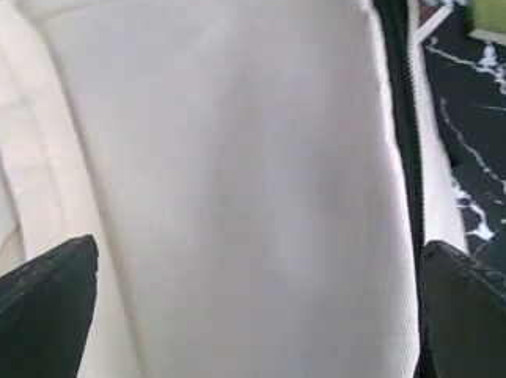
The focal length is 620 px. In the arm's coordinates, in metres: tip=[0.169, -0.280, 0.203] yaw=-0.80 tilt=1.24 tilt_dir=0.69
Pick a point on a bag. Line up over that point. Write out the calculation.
Bag: pixel (145, 47)
Where the gripper would land: (201, 314)
Gap right in the picture ≈ -0.031 m
Gap up in the picture ≈ 0.113 m
Picture right, in the arm's axes = (cos(yaw), sin(yaw)) = (cos(-0.80), sin(-0.80)) = (0.697, -0.717)
Picture up, in the arm's axes = (-sin(yaw), cos(yaw)) = (0.717, 0.697)
Move = gap right × picture right + gap up × picture up = -0.031 × (0.697, -0.717) + 0.113 × (0.717, 0.697) = (0.059, 0.101) m
New position = tip + move = (0.169, -0.280) + (0.059, 0.101) = (0.228, -0.179) m
Length of the move = √(0.059² + 0.101²) = 0.117 m
Lined up before moving (within 0.02 m)? 0.117 ≥ 0.02, so no
